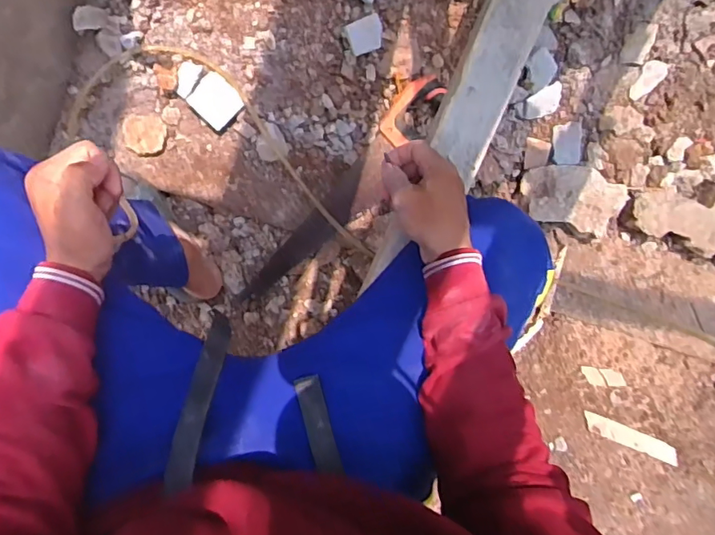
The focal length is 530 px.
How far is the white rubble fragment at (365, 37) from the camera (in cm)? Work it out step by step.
Opposite edges: (347, 39), (382, 25)
Physical size ≈ 6.0 cm
Size in pixels = √((382 − 347)² + (39 − 25)²) = 38 px
Depth = focal length × physical size / size in pixels = 530 × 6.0 / 38 = 83.7 cm
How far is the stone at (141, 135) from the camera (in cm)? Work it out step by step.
Opposite edges: (121, 134), (167, 134)
Physical size ≈ 7.8 cm
Size in pixels = 167 − 121 = 46 px
Depth = focal length × physical size / size in pixels = 530 × 7.8 / 46 = 89.9 cm
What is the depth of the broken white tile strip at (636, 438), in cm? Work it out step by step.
Opposite edges: (585, 419), (677, 457)
Physical size ≈ 18.5 cm
Size in pixels = √((677 − 585)² + (457 − 419)²) = 100 px
Depth = focal length × physical size / size in pixels = 530 × 18.5 / 100 = 98.0 cm
